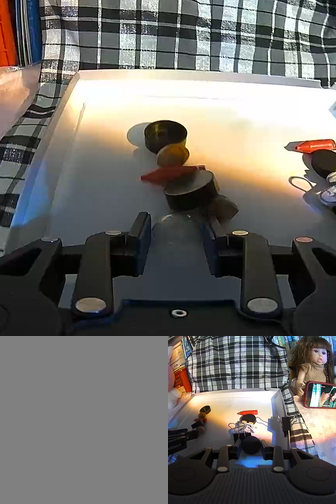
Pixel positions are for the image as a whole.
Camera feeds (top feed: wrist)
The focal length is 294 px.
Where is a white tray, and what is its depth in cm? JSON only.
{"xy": [239, 106], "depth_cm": 27.8}
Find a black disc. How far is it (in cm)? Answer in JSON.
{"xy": [192, 193], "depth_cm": 17.0}
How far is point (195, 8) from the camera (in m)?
0.289
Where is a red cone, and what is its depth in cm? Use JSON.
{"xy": [171, 174], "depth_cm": 19.6}
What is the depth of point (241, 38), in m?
0.316
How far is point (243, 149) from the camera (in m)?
0.234
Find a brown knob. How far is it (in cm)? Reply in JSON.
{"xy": [173, 154], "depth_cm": 20.6}
